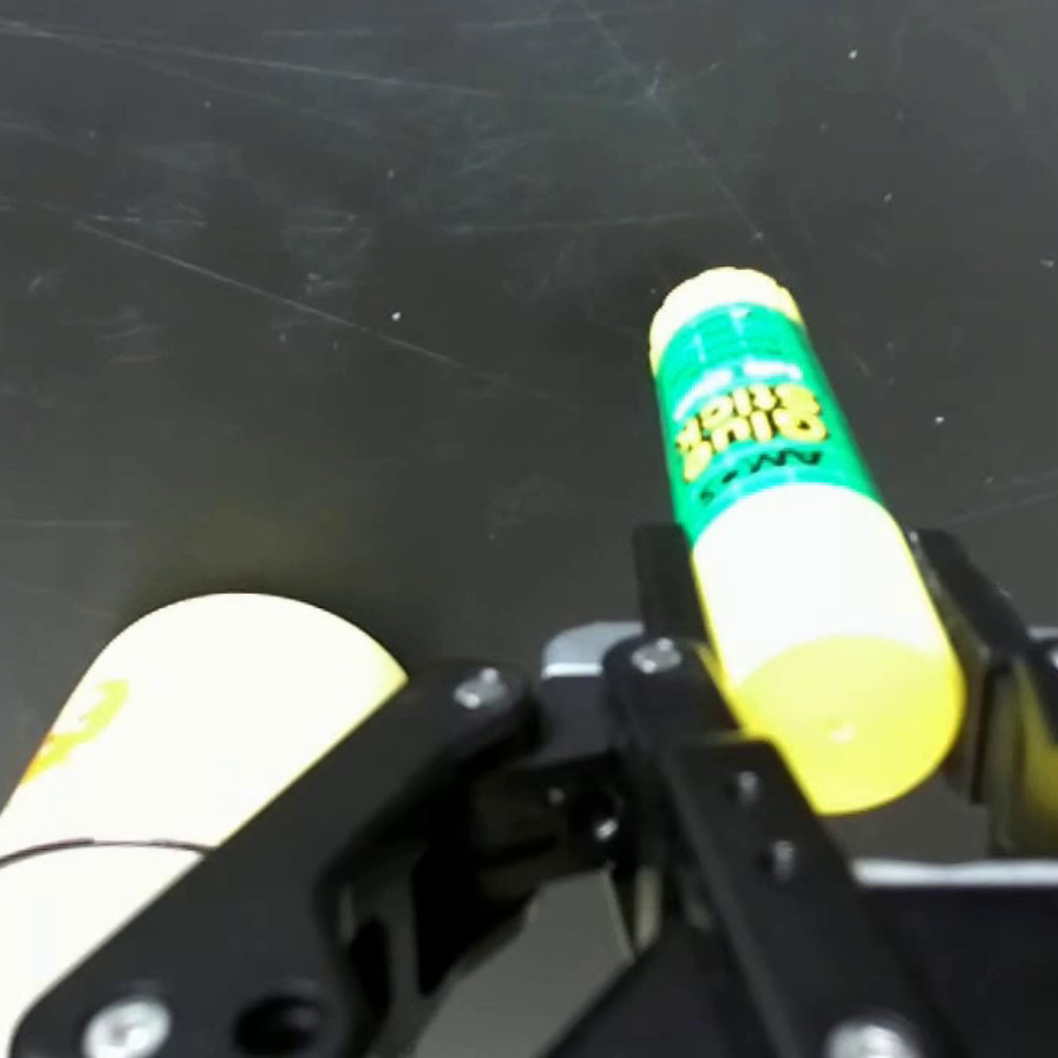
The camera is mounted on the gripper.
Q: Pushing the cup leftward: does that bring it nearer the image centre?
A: No.
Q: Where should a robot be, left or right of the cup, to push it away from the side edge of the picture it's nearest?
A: Left.
